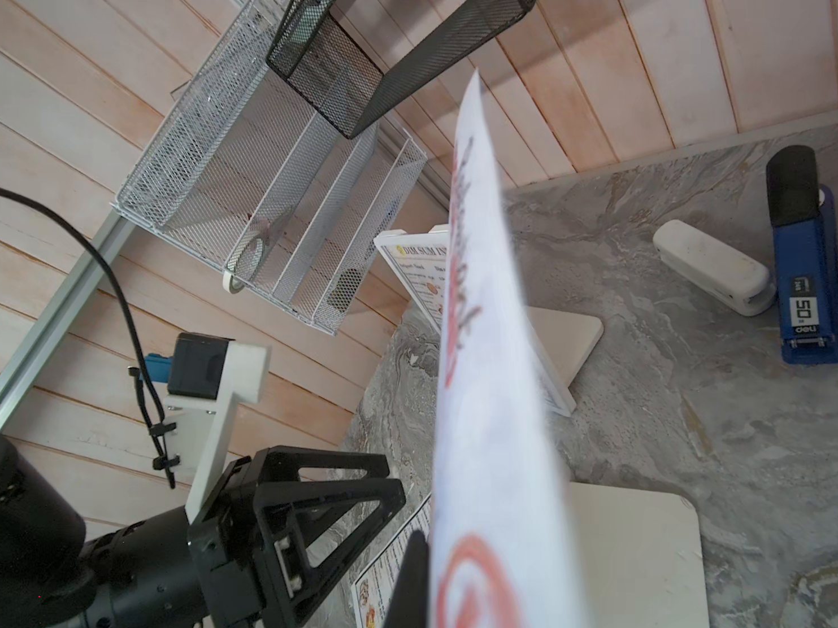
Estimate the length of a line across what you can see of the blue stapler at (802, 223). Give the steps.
True span ≈ 15.2 cm
Opposite edges: (796, 146), (815, 363)
Apparent span = sqrt((815 - 796)^2 + (363 - 146)^2) = 218 px
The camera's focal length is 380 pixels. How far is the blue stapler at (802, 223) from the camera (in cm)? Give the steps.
Distance = focal length * true span / apparent span = 380 * 15.2 / 218 = 26.5 cm
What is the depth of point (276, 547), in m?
0.18
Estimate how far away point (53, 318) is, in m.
0.48
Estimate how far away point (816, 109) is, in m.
0.37
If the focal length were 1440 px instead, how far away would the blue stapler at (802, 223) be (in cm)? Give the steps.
Distance = focal length * true span / apparent span = 1440 * 15.2 / 218 = 100.4 cm
